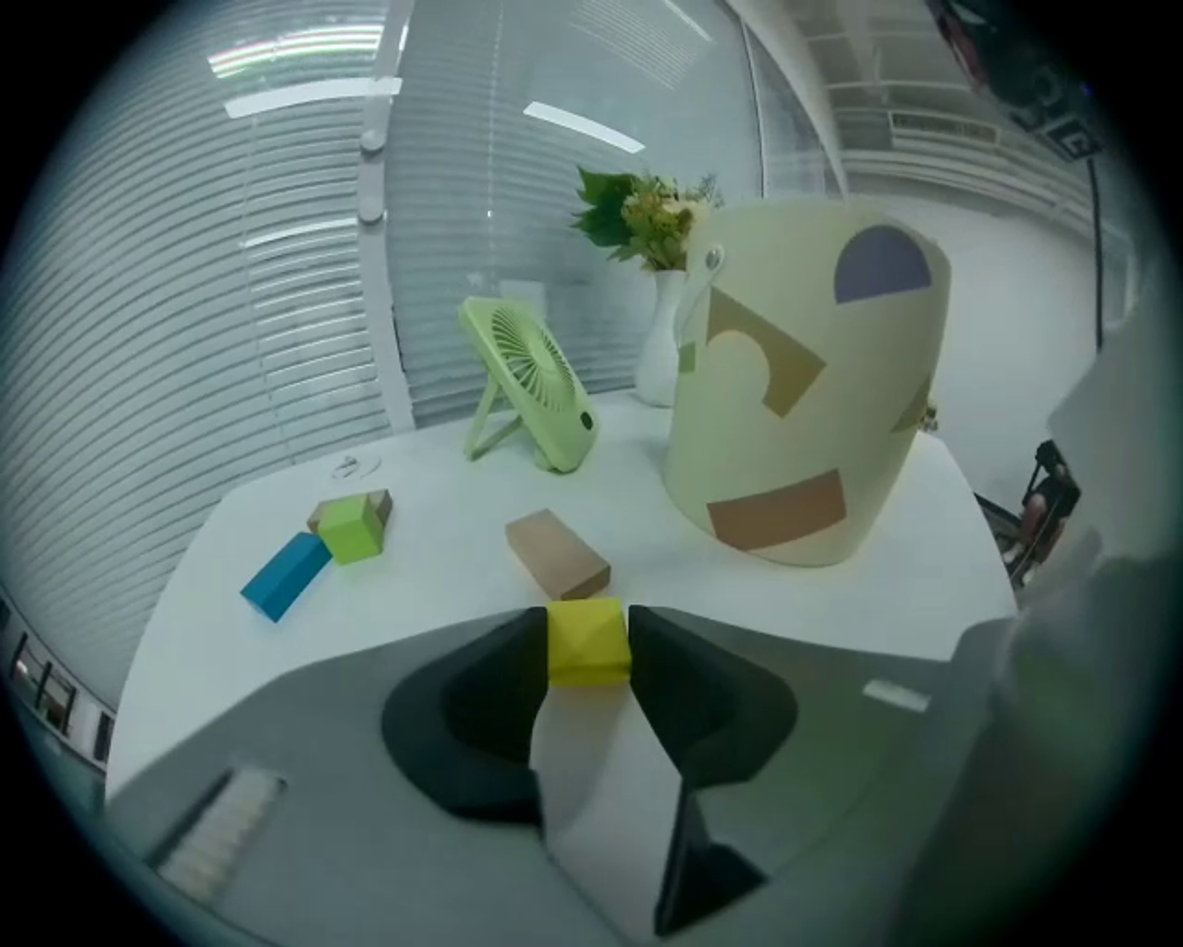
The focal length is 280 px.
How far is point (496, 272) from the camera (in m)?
0.340
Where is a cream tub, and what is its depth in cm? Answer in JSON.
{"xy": [801, 380], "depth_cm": 10.6}
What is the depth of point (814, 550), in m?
0.136
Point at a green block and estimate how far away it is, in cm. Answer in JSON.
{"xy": [346, 528], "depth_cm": 13.1}
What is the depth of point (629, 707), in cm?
8.9
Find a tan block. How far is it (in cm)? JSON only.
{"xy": [557, 553], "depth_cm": 14.2}
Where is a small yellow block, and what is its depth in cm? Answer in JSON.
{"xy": [586, 642], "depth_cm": 9.7}
